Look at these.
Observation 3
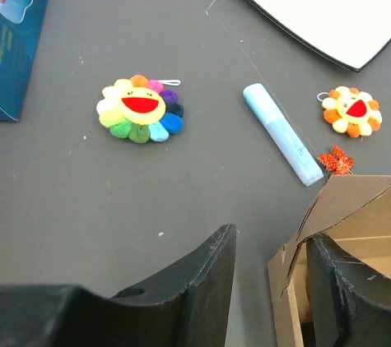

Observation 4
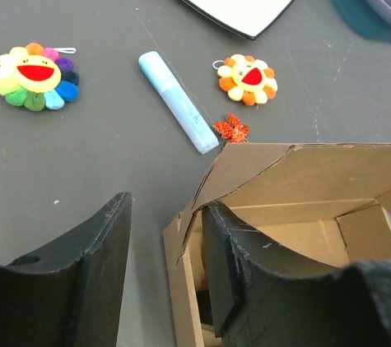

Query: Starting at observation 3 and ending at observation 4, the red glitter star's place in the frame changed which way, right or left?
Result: left
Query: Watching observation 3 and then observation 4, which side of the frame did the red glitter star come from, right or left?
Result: right
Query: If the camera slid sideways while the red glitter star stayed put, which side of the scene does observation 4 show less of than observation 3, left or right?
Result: left
